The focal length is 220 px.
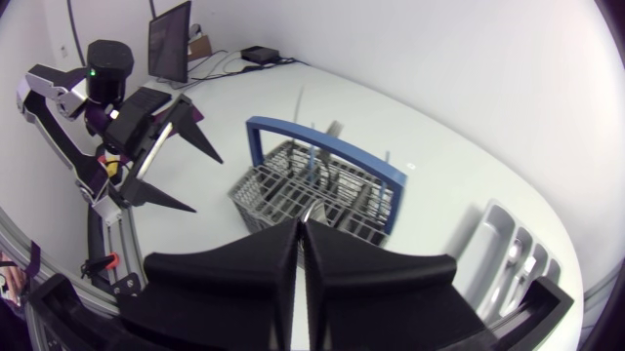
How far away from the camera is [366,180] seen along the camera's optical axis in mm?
321

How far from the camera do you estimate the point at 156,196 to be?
0.22 m

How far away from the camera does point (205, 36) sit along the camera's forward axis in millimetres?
1852

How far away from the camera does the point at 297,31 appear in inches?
36.72

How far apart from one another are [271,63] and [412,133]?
2.573 ft

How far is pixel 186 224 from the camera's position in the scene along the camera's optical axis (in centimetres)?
40.6

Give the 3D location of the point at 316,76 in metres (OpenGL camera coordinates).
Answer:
(0.057, 0.374, -0.892)

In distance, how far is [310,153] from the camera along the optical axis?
35.9cm

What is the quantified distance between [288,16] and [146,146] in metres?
0.99

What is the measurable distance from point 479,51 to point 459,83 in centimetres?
12.7

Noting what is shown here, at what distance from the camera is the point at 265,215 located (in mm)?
281

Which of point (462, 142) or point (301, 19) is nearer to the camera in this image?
point (462, 142)

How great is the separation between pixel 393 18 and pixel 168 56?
100.9cm

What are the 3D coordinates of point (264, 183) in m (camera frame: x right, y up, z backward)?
(-0.057, -0.028, -0.319)

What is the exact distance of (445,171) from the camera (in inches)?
18.56

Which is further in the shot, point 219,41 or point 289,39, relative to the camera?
point 219,41

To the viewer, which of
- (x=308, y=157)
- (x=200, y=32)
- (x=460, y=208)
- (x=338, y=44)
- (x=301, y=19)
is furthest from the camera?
(x=200, y=32)

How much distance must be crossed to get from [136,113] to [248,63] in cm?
101.4

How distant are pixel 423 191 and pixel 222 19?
6.061ft

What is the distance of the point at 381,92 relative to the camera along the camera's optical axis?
0.77 meters

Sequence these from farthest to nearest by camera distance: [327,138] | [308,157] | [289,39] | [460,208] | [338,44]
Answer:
1. [289,39]
2. [338,44]
3. [460,208]
4. [308,157]
5. [327,138]

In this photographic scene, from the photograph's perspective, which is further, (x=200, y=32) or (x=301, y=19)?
(x=200, y=32)

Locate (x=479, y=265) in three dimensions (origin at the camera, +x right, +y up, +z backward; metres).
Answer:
(0.336, -0.193, -0.289)
